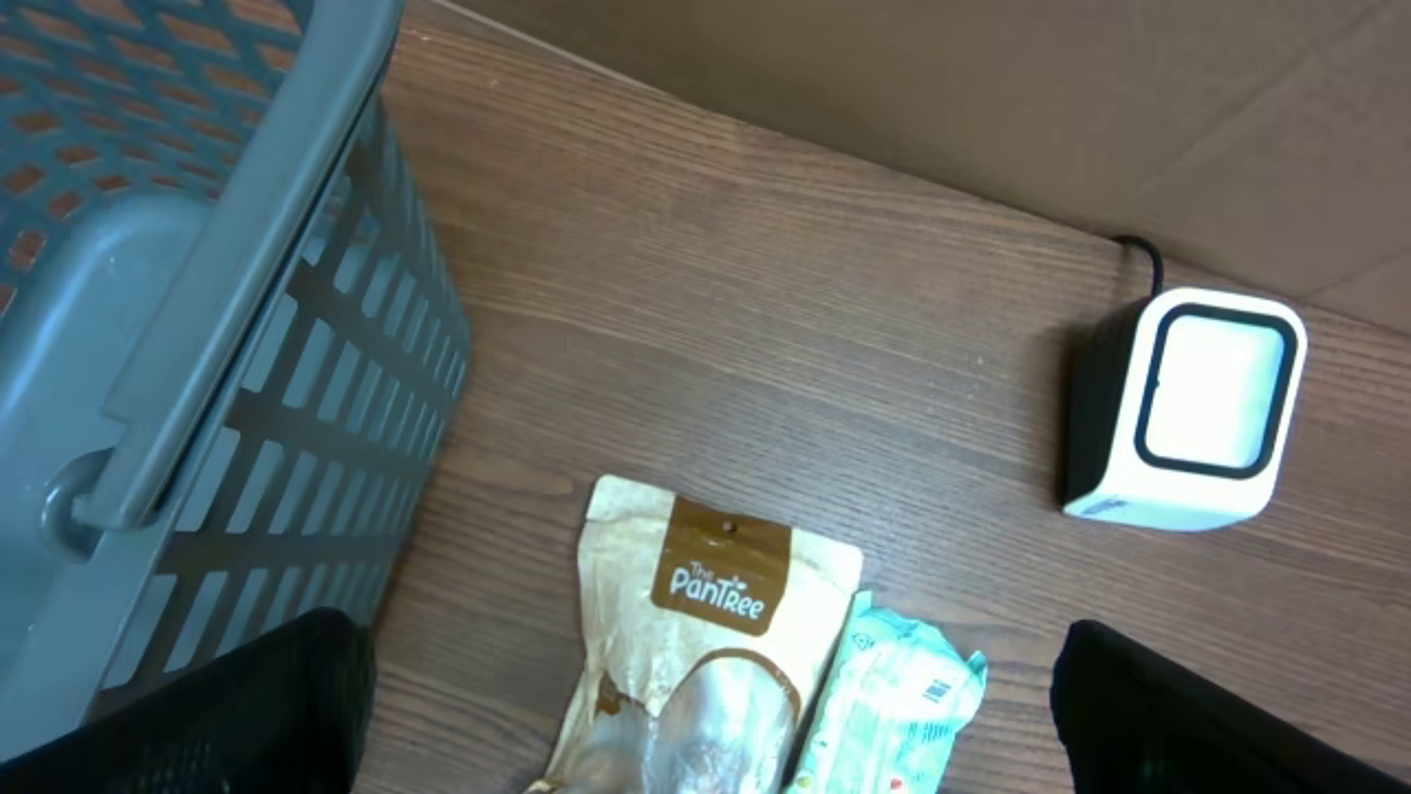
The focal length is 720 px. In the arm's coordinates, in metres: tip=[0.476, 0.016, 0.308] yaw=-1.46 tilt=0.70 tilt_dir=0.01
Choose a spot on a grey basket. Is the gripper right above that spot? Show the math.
Grey basket: at (179, 287)
Where the gripper would land: (657, 596)
Gap right in the image ~ -0.106 m
Gap up in the image ~ 0.067 m
Image right, in the arm's axes = (cos(yaw), sin(yaw)) = (cos(-1.46), sin(-1.46)) = (0.111, -0.994)
Image up, in the arm's axes = (-sin(yaw), cos(yaw)) = (0.994, 0.111)
Move = gap right * image right + gap up * image up = -0.106 * (0.111, -0.994) + 0.067 * (0.994, 0.111) = (0.055, 0.113) m
Target = tip + move = (0.476, 0.016) + (0.055, 0.113) = (0.531, 0.129) m
Length of the move = sqrt(0.055**2 + 0.113**2) = 0.126 m
Lined up (within 0.02 m)? 0.126 >= 0.02, so no
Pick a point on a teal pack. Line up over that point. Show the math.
Teal pack: at (896, 695)
Where the gripper would land: (657, 596)
Gap right in the image ~ 0.126 m
Gap up in the image ~ -0.050 m
Image right, in the arm's axes = (cos(yaw), sin(yaw)) = (cos(-1.46), sin(-1.46)) = (0.111, -0.994)
Image up, in the arm's axes = (-sin(yaw), cos(yaw)) = (0.994, 0.111)
Move = gap right * image right + gap up * image up = 0.126 * (0.111, -0.994) + (-0.050) * (0.994, 0.111) = (-0.036, -0.131) m
Target = tip + move = (0.476, 0.016) + (-0.036, -0.131) = (0.440, -0.115) m
Length of the move = sqrt((-0.036)**2 + (-0.131)**2) = 0.136 m
Lined up to begin with (within 0.02 m)? 0.136 >= 0.02, so no
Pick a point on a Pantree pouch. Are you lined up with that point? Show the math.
Pantree pouch: at (706, 618)
Where the gripper would land: (657, 596)
Gap right in the image ~ 0.026 m
Gap up in the image ~ -0.011 m
Image right, in the arm's axes = (cos(yaw), sin(yaw)) = (cos(-1.46), sin(-1.46)) = (0.111, -0.994)
Image up, in the arm's axes = (-sin(yaw), cos(yaw)) = (0.994, 0.111)
Move = gap right * image right + gap up * image up = 0.026 * (0.111, -0.994) + (-0.011) * (0.994, 0.111) = (-0.008, -0.027) m
Target = tip + move = (0.476, 0.016) + (-0.008, -0.027) = (0.468, -0.011) m
Length of the move = sqrt((-0.008)**2 + (-0.027)**2) = 0.028 m
Lined up (within 0.02 m)? 0.028 >= 0.02, so no
